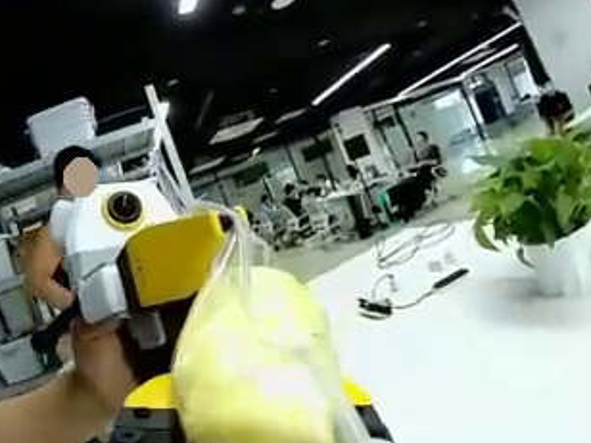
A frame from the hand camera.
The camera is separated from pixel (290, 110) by 5.68 m.
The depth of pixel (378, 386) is 0.72 m.
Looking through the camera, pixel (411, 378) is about 0.70 m away.
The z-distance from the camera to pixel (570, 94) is 4.37 m.
